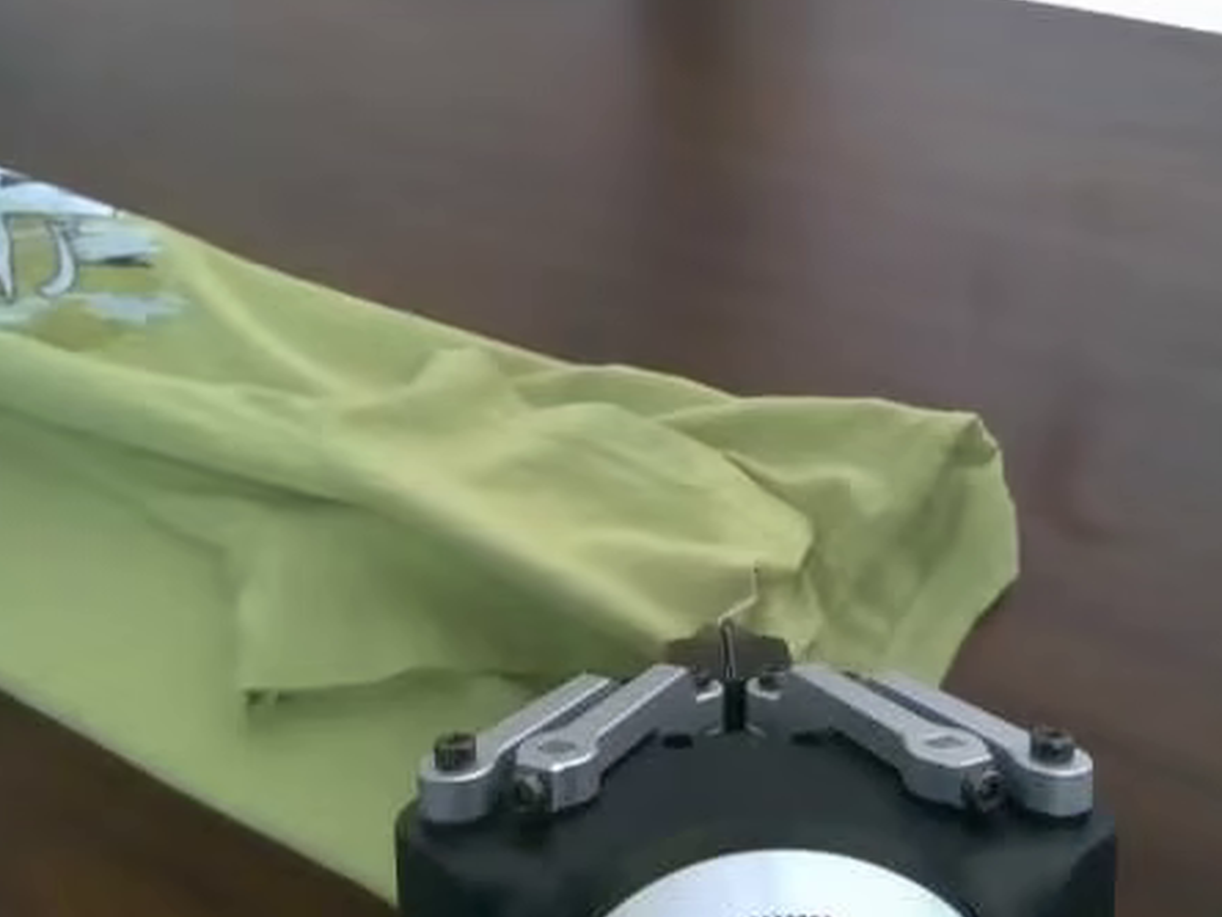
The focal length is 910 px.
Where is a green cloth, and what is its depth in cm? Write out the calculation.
Pixel: (188, 486)
Opposite edges: (277, 837), (413, 317)
Apparent span = sqrt((413 - 277)^2 + (837 - 317)^2) = 537 px
Actual span: about 19.1 cm
Depth = focal length * actual span / apparent span = 910 * 19.1 / 537 = 32.4 cm
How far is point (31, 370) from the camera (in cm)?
32.0
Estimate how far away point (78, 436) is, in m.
0.322
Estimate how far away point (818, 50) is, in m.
0.500
